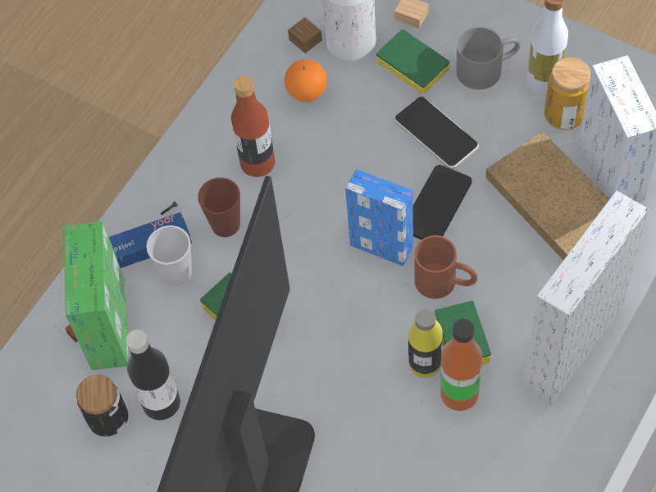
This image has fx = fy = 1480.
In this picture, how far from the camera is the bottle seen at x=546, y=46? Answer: 8.0 feet.
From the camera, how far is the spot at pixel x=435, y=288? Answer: 7.7 feet.
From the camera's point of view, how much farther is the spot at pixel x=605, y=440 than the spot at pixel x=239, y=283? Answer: 1.1 feet.
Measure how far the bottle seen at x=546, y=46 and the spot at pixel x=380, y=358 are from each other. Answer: 1.9 feet.
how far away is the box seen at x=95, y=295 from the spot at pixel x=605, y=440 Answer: 2.6 feet.
